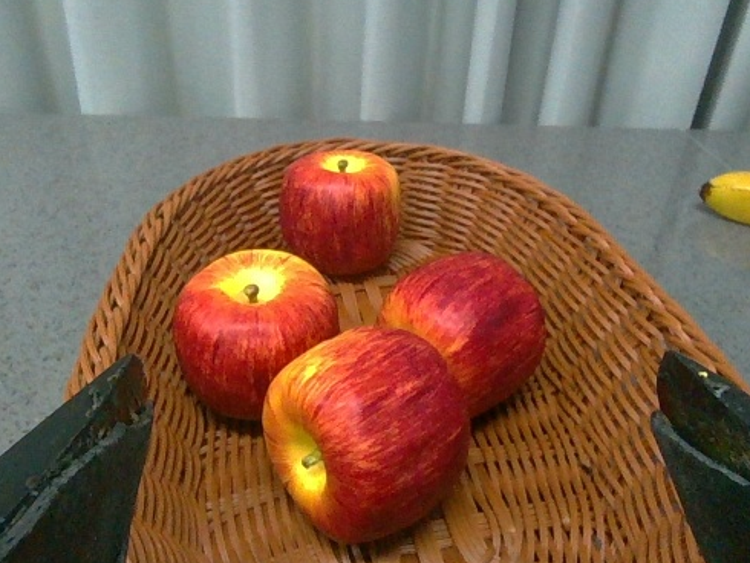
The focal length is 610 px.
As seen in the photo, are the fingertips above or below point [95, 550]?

Above.

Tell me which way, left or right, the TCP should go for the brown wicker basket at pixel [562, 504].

Right.

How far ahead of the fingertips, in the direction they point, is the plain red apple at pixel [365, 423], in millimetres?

59 millimetres.

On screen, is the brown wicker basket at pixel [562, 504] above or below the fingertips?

Below.

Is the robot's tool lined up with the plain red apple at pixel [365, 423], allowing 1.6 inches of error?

No.

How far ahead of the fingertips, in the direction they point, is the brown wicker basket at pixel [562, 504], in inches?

2.9 inches.

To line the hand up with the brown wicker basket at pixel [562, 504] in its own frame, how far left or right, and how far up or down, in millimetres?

Right: 79 millimetres / down: 139 millimetres.

